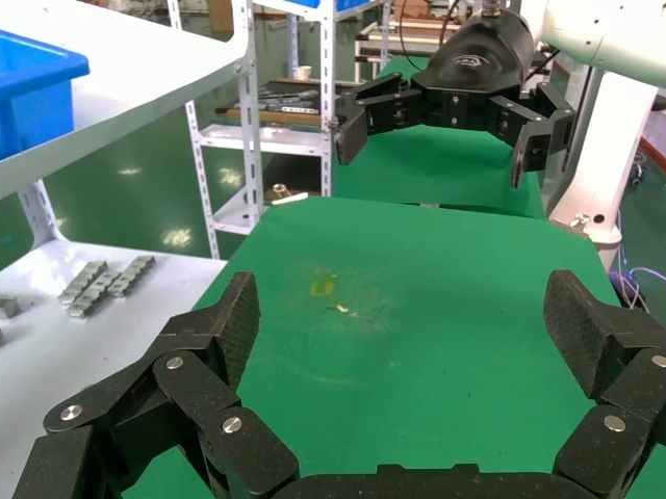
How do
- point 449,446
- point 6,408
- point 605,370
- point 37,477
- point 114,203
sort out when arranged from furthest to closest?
point 114,203 > point 6,408 > point 449,446 > point 605,370 > point 37,477

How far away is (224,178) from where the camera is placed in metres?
3.06

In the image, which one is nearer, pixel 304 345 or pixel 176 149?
pixel 304 345

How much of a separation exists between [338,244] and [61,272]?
1.826ft

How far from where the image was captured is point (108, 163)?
10.713ft

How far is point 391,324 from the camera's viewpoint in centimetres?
60.4

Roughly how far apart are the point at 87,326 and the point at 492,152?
1128 millimetres

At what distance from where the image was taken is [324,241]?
2.554 feet

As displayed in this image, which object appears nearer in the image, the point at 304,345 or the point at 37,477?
the point at 37,477

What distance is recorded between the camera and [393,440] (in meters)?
0.46

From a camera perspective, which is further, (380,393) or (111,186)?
(111,186)

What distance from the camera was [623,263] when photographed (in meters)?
2.34

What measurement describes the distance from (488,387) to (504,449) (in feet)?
0.27

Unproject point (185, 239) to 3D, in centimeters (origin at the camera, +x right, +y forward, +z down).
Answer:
(-77.1, 245.8, -5.2)

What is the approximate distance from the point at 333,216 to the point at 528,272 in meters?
0.36

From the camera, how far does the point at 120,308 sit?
829 millimetres

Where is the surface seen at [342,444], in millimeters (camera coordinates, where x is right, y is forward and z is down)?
(11, 453, 197)

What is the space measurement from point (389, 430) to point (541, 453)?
156 millimetres

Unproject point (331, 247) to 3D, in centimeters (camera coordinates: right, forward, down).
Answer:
(-0.1, 76.2, -0.3)

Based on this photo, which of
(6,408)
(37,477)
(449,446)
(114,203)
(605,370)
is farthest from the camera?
(114,203)

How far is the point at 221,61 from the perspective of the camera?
627 mm

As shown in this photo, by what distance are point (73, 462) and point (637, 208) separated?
140.42 inches

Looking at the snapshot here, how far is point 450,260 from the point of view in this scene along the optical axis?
73.1 centimetres
